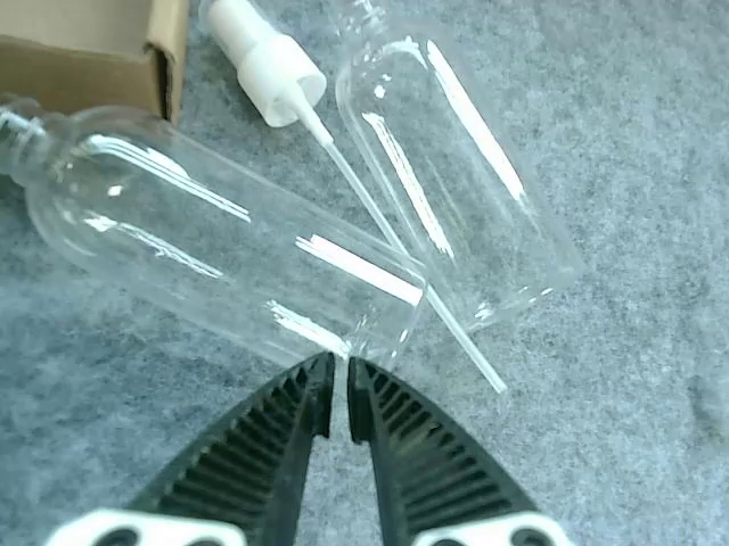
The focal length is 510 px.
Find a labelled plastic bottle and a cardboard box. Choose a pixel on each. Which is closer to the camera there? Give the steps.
Labelled plastic bottle: at (134, 201), depth ≈ 13.6 cm
Cardboard box: at (74, 56), depth ≈ 11.4 cm
Compare the depths: 11.4 < 13.6
Closer: cardboard box
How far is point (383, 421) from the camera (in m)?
0.103
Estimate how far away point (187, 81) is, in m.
0.159
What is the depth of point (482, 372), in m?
0.166
